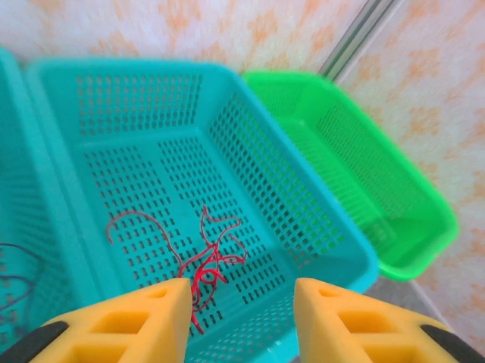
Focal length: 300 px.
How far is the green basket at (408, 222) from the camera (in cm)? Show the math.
Real size ≈ 37.9 cm
Edge pixels: (296, 72), (431, 262)
Size in the image = √((431 - 296)² + (262 - 72)²) = 233 px
Depth = focal length × real size / size in the image = 300 × 37.9 / 233 = 48.8 cm
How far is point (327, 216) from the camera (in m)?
0.346
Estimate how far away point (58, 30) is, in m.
0.317
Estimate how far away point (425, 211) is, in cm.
49.3
